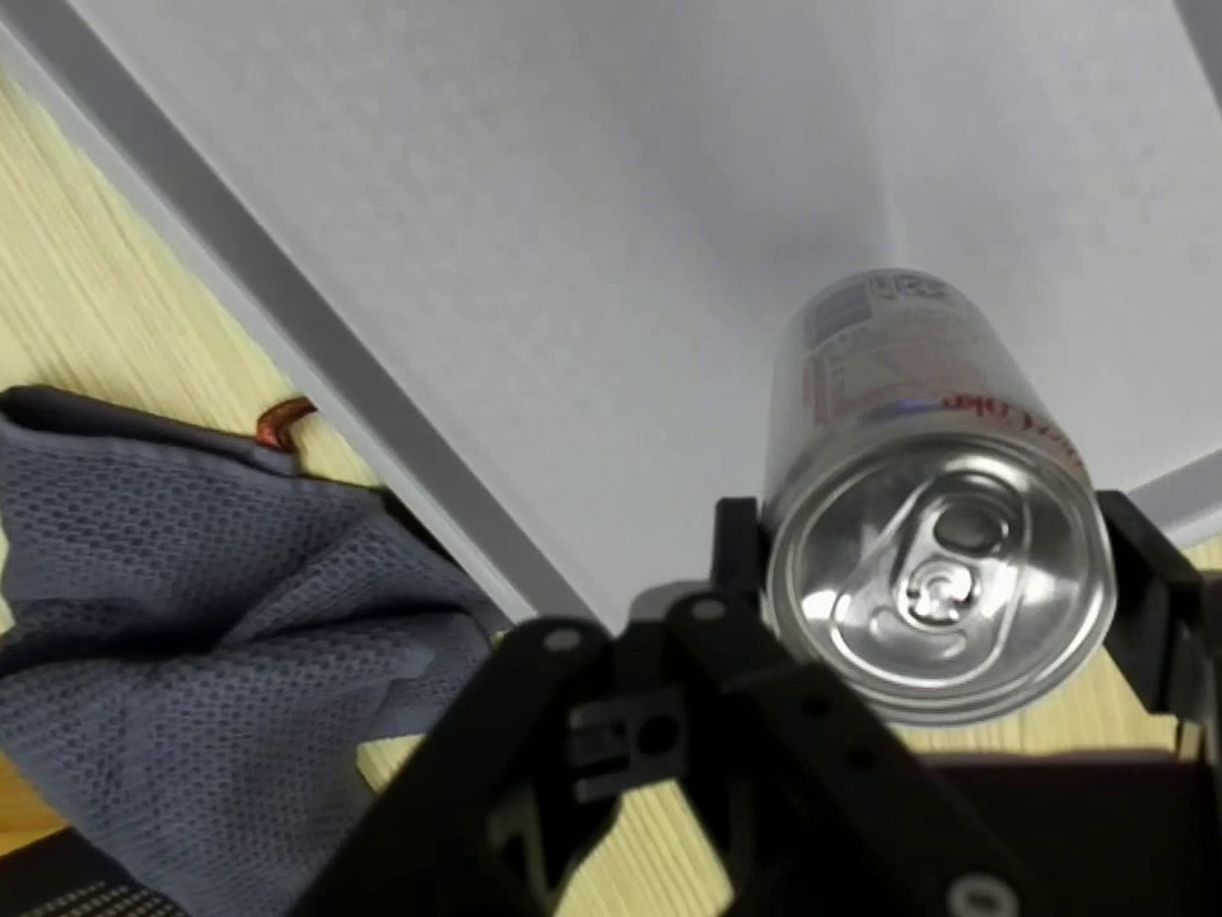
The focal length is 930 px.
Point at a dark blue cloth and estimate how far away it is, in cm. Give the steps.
Location: (182, 661)
Opposite edges: (38, 790), (295, 456)
Size in pixels = √((295 − 38)² + (790 − 456)²) = 421 px
Actual size ≈ 15.2 cm
Depth = focal length × actual size ÷ size in pixels = 930 × 15.2 ÷ 421 = 33.6 cm
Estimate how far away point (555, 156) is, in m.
0.282
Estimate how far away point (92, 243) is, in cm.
31.0
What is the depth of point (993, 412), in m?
0.145
